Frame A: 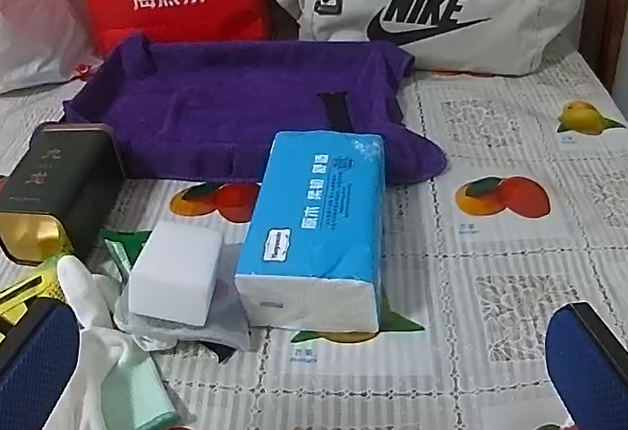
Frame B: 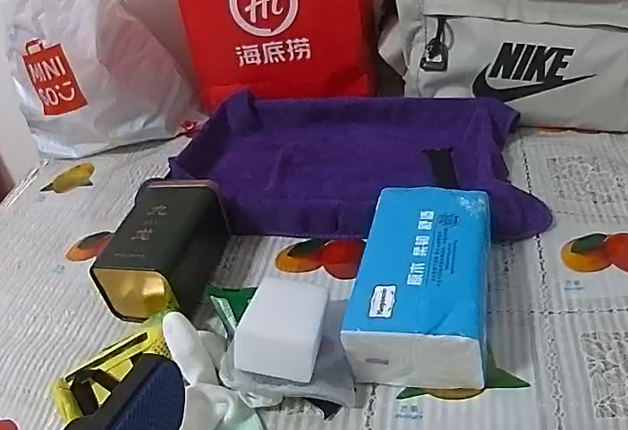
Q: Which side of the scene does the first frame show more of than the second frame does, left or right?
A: right
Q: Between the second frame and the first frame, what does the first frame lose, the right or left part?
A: left
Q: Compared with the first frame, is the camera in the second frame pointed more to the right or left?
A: left
